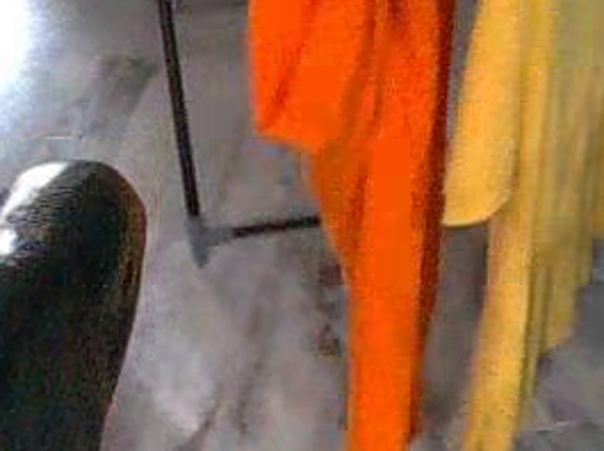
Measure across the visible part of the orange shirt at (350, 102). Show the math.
Actual span ≈ 11.4 cm
Opposite edges: (254, 90), (444, 114)
Span in the image = √((444 − 254)² + (114 − 90)²) = 192 px
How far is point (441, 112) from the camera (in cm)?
56.1
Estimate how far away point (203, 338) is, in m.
1.059
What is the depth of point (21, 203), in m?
0.086
